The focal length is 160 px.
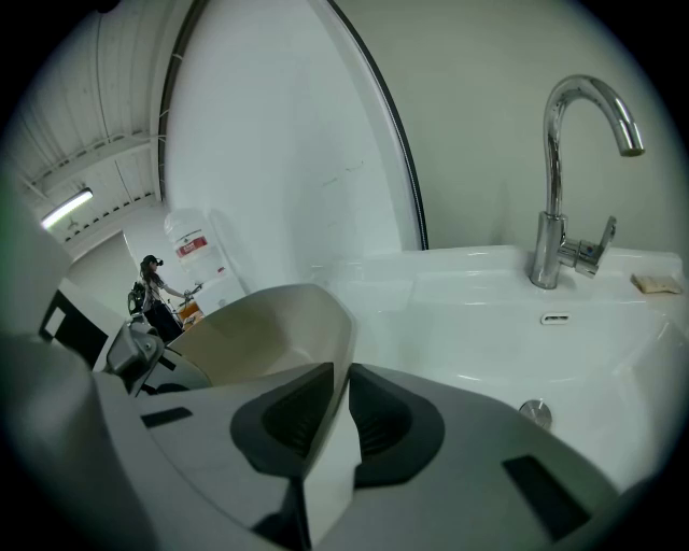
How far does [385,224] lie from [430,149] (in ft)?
0.753

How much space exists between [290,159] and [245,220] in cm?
34.9

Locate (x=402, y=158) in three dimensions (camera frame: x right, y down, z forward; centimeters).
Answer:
(14.2, -29.9, 34.0)

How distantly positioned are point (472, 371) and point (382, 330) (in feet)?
0.453

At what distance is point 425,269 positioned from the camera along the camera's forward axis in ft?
0.970

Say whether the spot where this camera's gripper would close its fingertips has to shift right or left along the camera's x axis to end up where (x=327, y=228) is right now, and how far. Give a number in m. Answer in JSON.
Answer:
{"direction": "left", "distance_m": 0.036}

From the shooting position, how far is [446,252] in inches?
10.59

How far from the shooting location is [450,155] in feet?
0.932

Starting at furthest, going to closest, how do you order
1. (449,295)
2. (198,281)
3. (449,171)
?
(198,281)
(449,171)
(449,295)

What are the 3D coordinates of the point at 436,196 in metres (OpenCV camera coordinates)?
(0.226, -0.203, 0.347)

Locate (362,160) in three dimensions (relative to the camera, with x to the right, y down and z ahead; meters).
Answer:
(0.034, -0.228, 0.275)

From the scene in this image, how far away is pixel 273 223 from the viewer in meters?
0.495

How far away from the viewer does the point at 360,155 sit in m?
0.271

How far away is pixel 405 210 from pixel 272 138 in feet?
1.324

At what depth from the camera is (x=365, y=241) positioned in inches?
14.13

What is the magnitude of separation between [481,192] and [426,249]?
19.9cm

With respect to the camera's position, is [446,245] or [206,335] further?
[446,245]

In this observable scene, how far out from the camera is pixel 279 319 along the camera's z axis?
255 mm

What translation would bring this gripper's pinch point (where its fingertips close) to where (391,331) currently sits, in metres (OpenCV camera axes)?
(0.079, 0.030, 0.135)

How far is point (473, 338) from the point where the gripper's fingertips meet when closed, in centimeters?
19.0

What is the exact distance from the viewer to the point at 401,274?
1.059 ft

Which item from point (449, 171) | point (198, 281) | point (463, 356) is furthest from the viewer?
point (198, 281)

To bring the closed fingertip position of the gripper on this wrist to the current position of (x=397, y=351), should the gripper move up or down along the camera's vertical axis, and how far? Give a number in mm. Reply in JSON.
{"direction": "down", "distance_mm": 49}

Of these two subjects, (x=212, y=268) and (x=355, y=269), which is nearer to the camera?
(x=355, y=269)

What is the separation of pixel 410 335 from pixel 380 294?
10.9 cm

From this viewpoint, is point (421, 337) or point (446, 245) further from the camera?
point (446, 245)

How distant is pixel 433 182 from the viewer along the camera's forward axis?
335 millimetres
